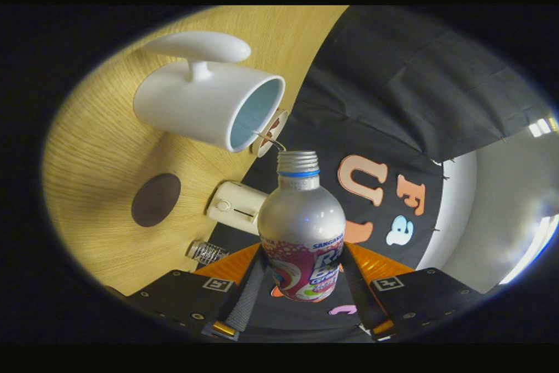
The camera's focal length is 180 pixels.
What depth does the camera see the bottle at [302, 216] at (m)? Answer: 0.106 m.
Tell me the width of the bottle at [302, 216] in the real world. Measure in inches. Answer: 2.3 in.
